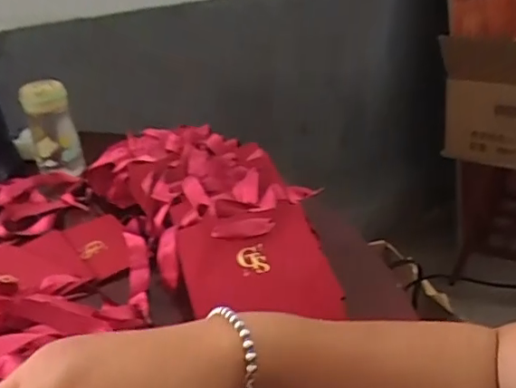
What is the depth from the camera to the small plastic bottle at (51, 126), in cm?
84.9
